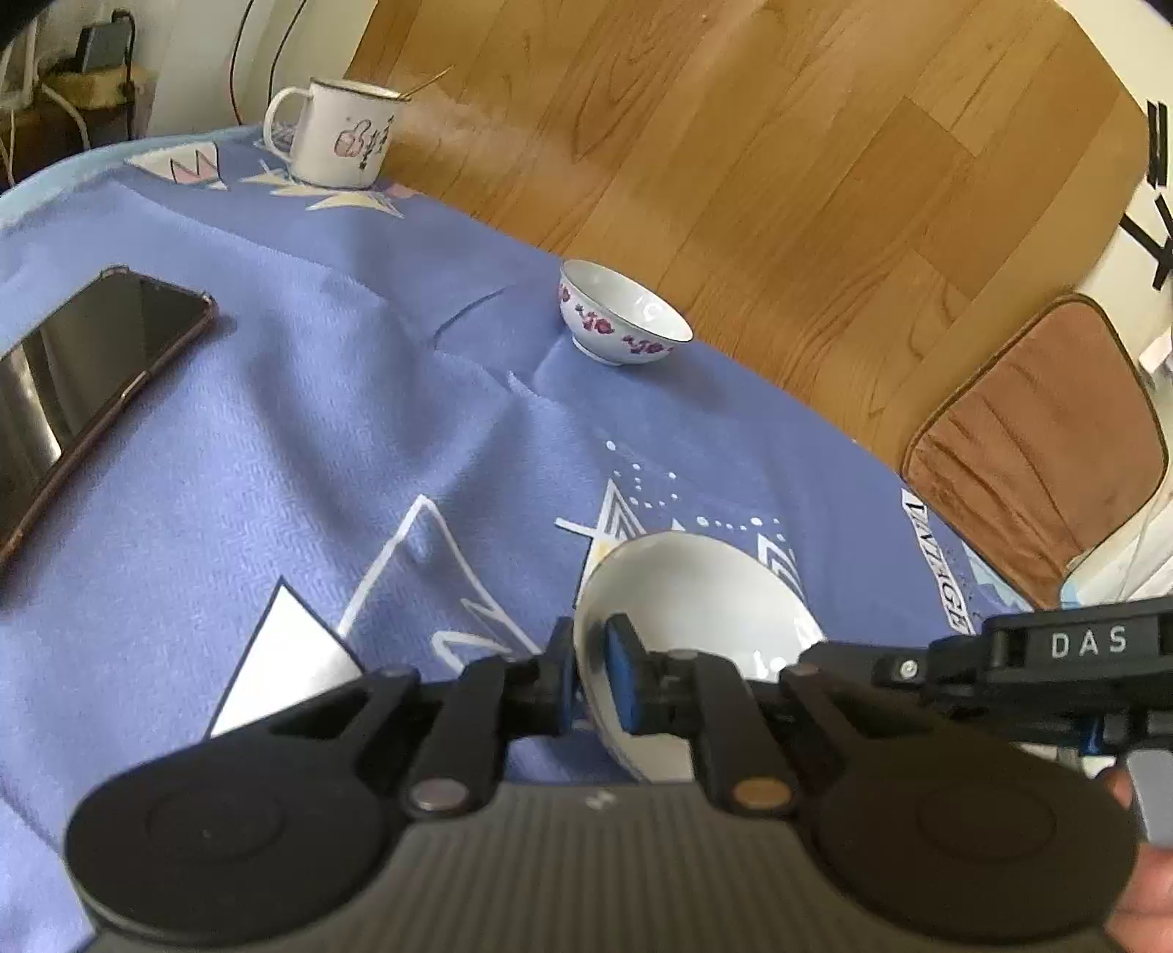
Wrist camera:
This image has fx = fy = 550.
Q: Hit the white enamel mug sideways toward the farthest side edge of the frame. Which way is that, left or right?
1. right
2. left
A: 1
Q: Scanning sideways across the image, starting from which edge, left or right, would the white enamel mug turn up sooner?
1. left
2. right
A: 1
